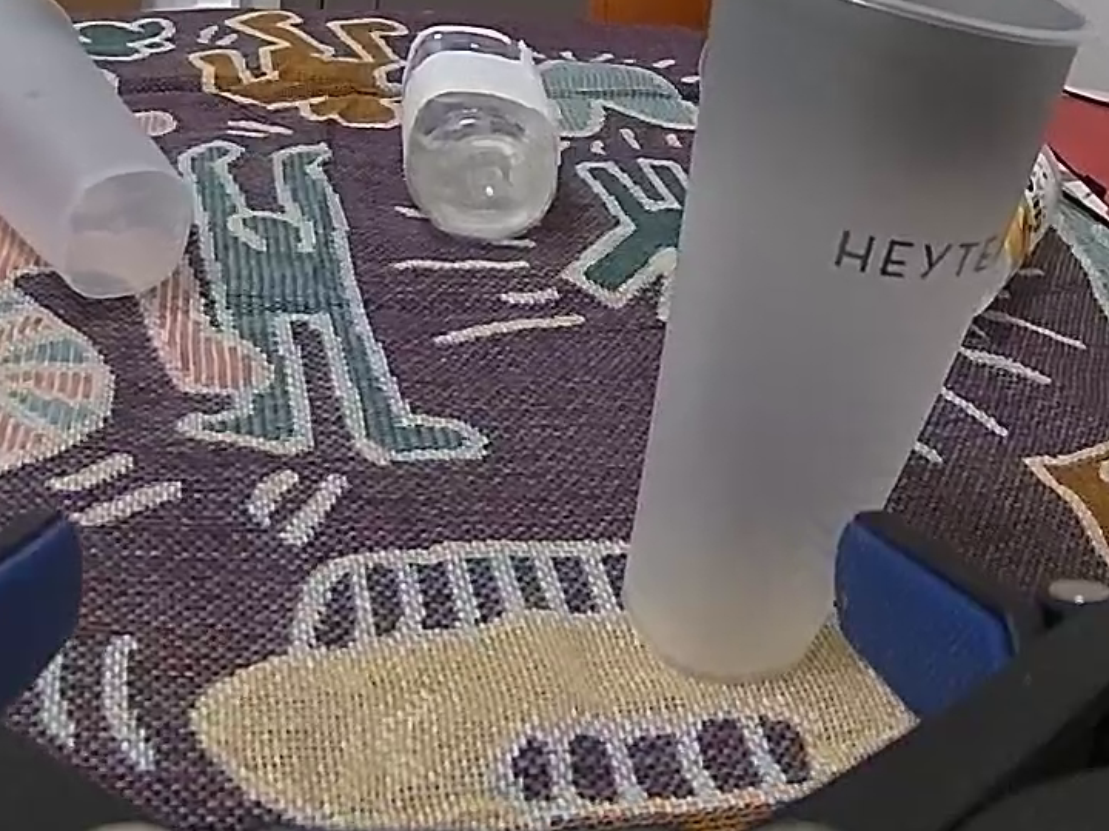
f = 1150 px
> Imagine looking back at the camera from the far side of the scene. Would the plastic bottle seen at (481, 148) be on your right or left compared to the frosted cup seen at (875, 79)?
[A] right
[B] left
A
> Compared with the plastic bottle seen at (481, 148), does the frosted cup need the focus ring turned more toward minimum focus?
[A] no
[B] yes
B
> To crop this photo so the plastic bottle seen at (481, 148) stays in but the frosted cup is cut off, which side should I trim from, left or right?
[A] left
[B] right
B
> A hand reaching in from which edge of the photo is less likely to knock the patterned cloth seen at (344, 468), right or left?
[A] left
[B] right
B
